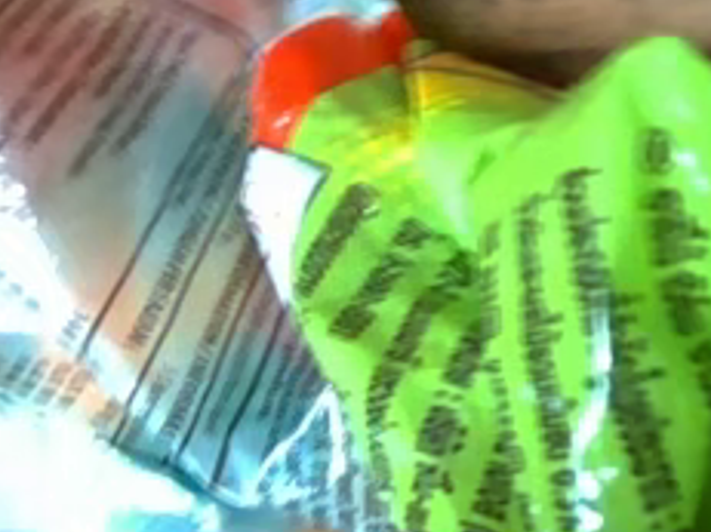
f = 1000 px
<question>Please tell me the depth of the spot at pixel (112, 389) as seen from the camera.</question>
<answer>It's about 5 inches away.</answer>
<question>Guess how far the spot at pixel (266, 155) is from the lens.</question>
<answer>It's about 4 inches away.</answer>
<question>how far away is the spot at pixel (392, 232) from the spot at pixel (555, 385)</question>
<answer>They're about 1 inch apart.</answer>
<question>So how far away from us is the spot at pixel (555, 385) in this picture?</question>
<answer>Roughly 3 inches from the viewpoint.</answer>
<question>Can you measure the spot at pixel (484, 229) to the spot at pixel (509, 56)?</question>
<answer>Approximately 1 inch.</answer>
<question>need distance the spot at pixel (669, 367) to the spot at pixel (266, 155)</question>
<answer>I'd say 2 inches.</answer>
